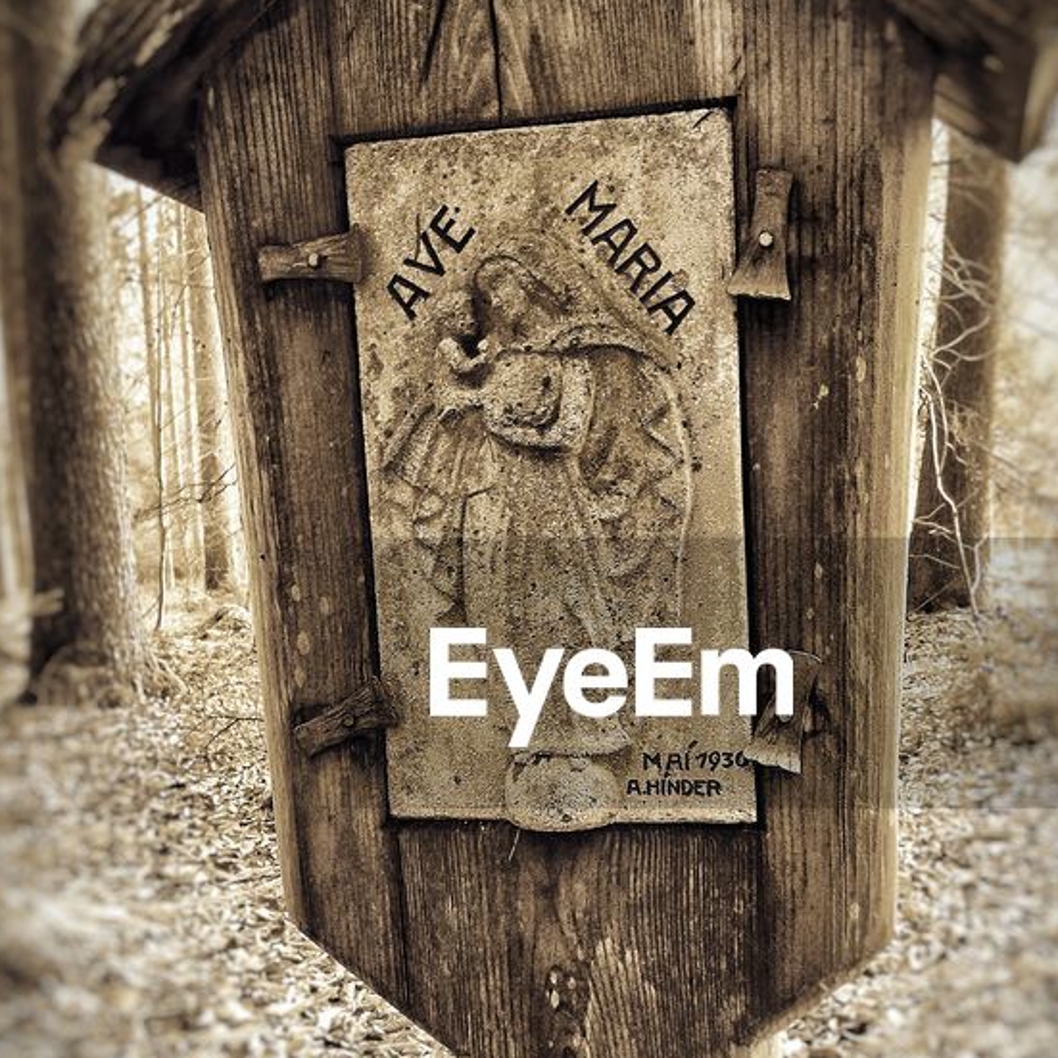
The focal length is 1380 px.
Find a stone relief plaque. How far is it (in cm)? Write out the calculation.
Location: (553, 463)
Endpoints: (538, 129), (573, 828)
Span in pixels = √((573 − 538)² + (828 − 129)²) = 700 px
Actual span ≈ 31.7 cm
Depth = focal length × actual span ÷ span in pixels = 1380 × 31.7 ÷ 700 = 62.5 cm
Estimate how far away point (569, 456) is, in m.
0.621
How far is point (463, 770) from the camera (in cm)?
65.9
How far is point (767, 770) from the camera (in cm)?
63.3
